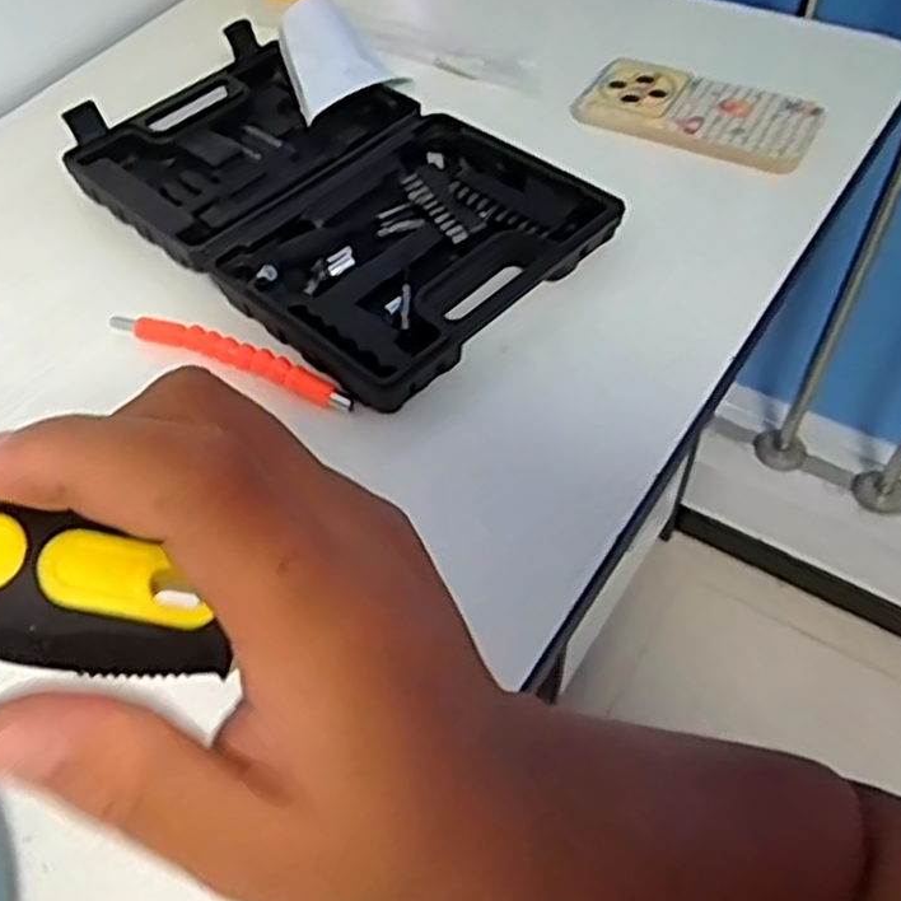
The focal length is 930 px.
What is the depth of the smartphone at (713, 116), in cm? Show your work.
Opposite edges: (585, 88), (812, 143)
Physical size across the line of sight ≈ 16.3 cm
Size in pixels = √((812 − 585)² + (143 − 88)²) = 234 px
Depth = focal length × physical size / size in pixels = 930 × 16.3 / 234 = 64.8 cm
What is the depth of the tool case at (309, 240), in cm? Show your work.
Opposite edges: (77, 105), (429, 386)
Physical size across the line of sight ≈ 30.2 cm
Size in pixels = √((429 − 77)² + (386 − 105)²) = 450 px
Depth = focal length × physical size / size in pixels = 930 × 30.2 / 450 = 62.4 cm
